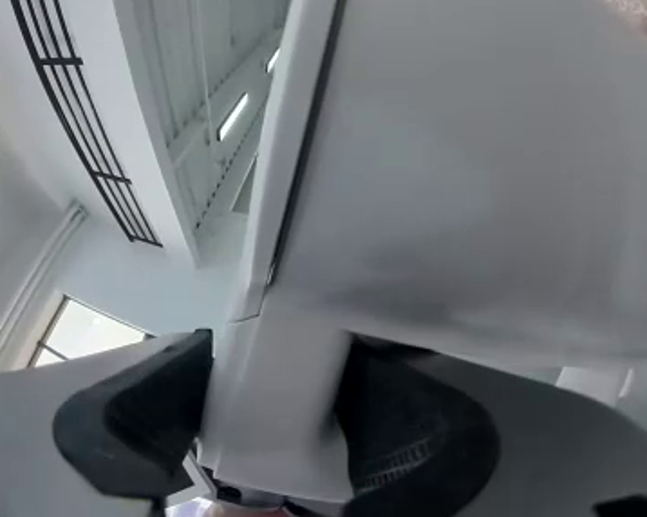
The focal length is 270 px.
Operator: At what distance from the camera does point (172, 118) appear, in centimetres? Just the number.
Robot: 245.6
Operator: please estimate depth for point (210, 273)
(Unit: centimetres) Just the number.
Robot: 401.2
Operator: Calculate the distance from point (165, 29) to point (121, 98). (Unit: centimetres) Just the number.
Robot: 96.3
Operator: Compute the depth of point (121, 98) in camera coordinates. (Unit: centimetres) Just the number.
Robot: 151.7
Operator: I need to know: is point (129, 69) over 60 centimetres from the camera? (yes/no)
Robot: yes
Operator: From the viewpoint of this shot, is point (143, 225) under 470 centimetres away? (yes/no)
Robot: yes
